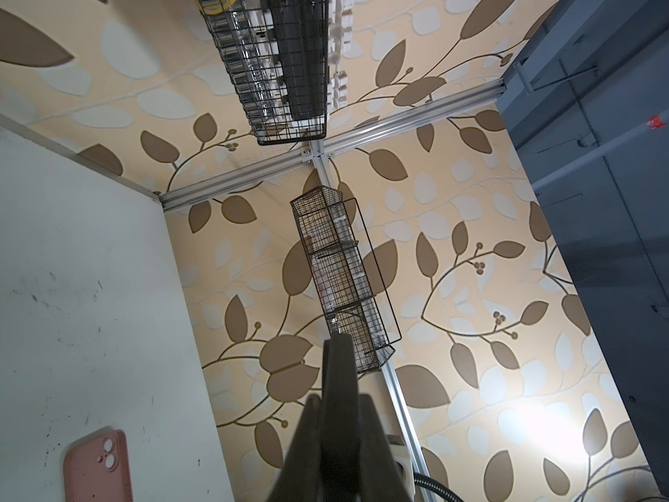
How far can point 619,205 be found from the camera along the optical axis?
2450 mm

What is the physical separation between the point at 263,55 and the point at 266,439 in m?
0.741

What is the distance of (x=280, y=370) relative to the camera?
0.706 metres

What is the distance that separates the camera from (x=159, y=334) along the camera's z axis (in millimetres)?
537

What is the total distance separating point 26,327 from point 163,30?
373mm

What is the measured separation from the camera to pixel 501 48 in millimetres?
635

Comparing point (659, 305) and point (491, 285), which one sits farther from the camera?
point (659, 305)

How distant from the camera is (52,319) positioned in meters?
0.357

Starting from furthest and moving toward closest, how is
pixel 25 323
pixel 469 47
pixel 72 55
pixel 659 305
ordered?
pixel 659 305 > pixel 469 47 > pixel 72 55 > pixel 25 323

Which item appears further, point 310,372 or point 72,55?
point 310,372

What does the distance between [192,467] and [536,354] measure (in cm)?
79.7

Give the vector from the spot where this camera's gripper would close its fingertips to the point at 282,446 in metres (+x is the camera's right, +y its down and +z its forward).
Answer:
(-0.128, 0.394, 0.587)

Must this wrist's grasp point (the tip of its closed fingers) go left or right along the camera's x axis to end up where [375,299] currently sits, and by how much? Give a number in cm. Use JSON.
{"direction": "right", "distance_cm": 10.3}

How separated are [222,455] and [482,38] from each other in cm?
100.1

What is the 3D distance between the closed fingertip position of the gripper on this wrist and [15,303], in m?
0.426

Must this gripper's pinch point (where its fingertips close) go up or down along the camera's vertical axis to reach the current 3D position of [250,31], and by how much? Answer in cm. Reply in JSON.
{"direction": "up", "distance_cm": 21.3}

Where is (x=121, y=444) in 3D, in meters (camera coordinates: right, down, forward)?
(-0.291, 0.246, 0.387)

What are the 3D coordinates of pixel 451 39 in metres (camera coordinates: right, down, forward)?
(0.235, -0.396, 0.555)

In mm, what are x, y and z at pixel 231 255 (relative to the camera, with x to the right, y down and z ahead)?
(-272, 12, 747)

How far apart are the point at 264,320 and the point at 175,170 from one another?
1.289 feet

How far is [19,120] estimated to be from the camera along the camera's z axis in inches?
16.15

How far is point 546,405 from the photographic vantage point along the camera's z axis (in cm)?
67.5

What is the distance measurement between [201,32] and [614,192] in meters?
3.416

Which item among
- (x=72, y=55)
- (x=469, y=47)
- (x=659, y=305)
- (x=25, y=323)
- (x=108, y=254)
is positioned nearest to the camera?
(x=25, y=323)

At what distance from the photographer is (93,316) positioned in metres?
0.413

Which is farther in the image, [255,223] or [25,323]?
[255,223]

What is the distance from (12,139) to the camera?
38.0 centimetres
